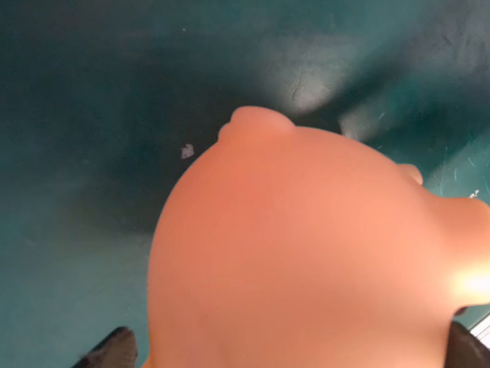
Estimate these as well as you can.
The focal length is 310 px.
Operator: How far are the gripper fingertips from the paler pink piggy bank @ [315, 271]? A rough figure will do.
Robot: About 0.02 metres from the paler pink piggy bank @ [315, 271].
